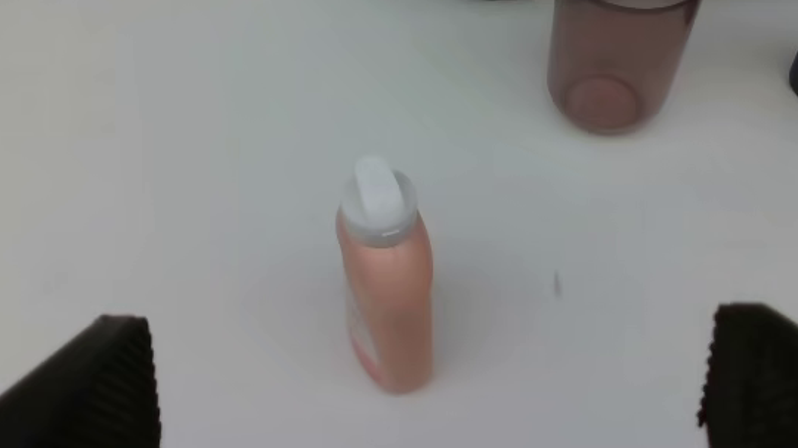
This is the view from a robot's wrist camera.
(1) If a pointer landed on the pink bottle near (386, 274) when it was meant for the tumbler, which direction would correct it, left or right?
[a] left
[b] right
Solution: [b] right
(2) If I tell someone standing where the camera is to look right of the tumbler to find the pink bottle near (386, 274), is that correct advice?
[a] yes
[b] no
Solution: [b] no
